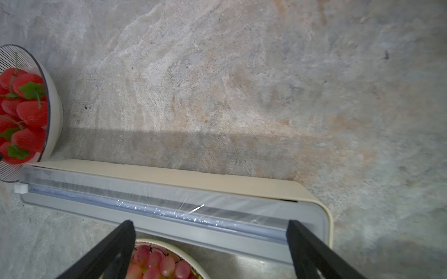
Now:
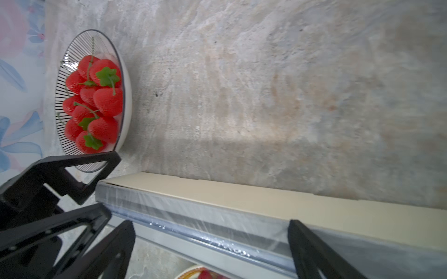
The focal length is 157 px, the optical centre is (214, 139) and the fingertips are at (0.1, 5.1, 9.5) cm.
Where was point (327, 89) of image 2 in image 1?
[203, 109]
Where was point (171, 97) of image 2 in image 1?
[99, 110]
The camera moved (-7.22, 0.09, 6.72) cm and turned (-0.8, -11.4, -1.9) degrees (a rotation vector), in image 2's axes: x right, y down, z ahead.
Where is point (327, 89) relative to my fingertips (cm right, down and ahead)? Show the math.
Match in image 1: (203, 109)
Lens distortion: small
Without the rotation = (203, 109) rotated by (0.8, 11.4, 1.9) degrees = (235, 107)
Disparity in x = 235 - 327 = -92 px
Pixels from centre = 235 - 214 = 21 px
Depth = (focal length * move right - pixels from centre * move ahead) / disparity = (157 * (-7.22) - 21 * 6.72) / (-92) = (-1133.54 - 141.12) / (-92) = -1274.66 / (-92) = 13.9 cm
Right of the camera ≈ 10.1 cm
Down from the camera ≈ -4.1 cm
From the fingertips = (right, down, depth) - fingertips = (10.1, -4.1, 13.9) - (0.1, 5.1, 9.5) = (10.0, -9.2, 4.4) cm
Between the fingers? no
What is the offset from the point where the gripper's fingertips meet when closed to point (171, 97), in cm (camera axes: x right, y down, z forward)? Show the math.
Match in image 1: (99, 110)
Lens distortion: small
Without the rotation = (99, 110) rotated by (0.8, 11.4, 1.9) degrees = (142, 108)
Disparity in x = 142 - 171 = -29 px
Pixels from centre = 142 - 214 = -72 px
Depth = (focal length * move right - pixels from centre * move ahead) / disparity = (157 * (-7.22) - (-72) * 6.72) / (-29) = (-1133.54 - (-483.84)) / (-29) = -649.7 / (-29) = 22.4 cm
Right of the camera ≈ -6.0 cm
Down from the camera ≈ -5.5 cm
From the fingertips = (right, down, depth) - fingertips = (-6.0, -5.5, 22.4) - (0.1, 5.1, 9.5) = (-6.1, -10.6, 12.9) cm
Between the fingers? no
